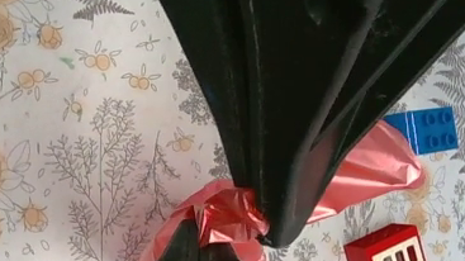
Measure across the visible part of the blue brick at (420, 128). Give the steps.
Actual span: about 3.2 cm
Endpoints: (418, 109), (424, 154)
Span in the image = sqrt((424 - 418)^2 + (154 - 109)^2) = 45 px
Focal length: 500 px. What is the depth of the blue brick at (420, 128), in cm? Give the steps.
Distance = focal length * actual span / span in the image = 500 * 3.2 / 45 = 35.6 cm
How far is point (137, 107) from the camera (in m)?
0.407
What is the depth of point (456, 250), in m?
0.525
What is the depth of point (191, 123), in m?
0.424
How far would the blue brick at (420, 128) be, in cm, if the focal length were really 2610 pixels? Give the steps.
Distance = focal length * actual span / span in the image = 2610 * 3.2 / 45 = 185.6 cm
